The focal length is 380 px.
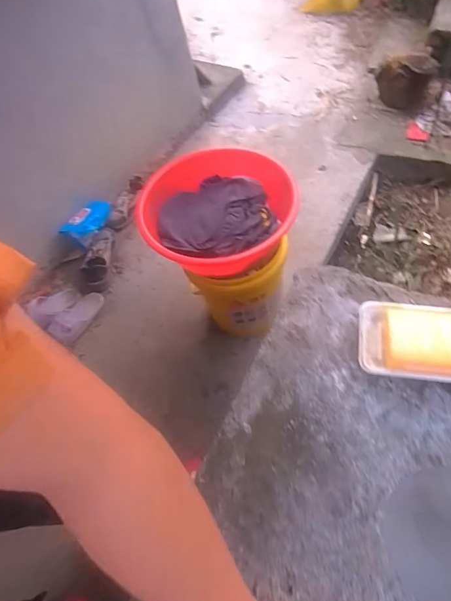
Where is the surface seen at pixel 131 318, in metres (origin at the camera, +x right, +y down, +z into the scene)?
(-0.320, 0.047, 1.435)

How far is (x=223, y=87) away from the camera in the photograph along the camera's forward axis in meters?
2.005

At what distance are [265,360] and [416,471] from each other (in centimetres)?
19.2

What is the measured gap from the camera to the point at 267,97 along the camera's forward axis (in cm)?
198.0

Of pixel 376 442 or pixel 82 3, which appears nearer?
pixel 376 442

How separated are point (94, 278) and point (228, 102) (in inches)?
48.49

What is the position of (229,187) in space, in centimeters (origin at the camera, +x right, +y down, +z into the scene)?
(1.6, -32.4, 103.7)

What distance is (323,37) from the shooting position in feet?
7.369

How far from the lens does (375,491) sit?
14.61 inches

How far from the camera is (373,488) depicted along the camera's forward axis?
37.3 cm

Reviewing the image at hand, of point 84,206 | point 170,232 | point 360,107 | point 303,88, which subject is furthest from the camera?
point 303,88

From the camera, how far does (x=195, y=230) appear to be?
100.5 centimetres

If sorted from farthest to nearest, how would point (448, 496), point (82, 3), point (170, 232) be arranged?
point (82, 3)
point (170, 232)
point (448, 496)

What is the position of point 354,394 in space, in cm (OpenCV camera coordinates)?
(14.5, 10.1, 41.6)

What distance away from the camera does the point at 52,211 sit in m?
1.462

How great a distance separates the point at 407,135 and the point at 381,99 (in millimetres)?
290

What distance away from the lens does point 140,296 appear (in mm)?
1462

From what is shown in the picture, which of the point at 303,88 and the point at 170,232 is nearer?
the point at 170,232

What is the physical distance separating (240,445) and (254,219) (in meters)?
0.677

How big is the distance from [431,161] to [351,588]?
67.78 inches

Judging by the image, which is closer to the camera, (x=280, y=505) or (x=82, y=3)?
(x=280, y=505)

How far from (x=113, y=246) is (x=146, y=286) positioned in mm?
225

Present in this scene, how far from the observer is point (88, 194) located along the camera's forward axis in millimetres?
1504
